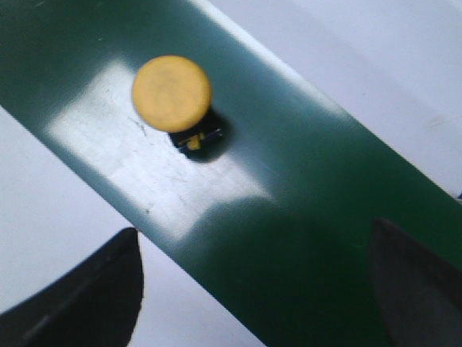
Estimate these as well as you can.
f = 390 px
the yellow button at (172,94) left/right of gripper:
left
depth reading for the yellow button at (172,94) (centimetres):
18.6
wrist image vertical delta from the gripper's centerline to the yellow button at (172,94) (centimetres; count up as positive):
2.9
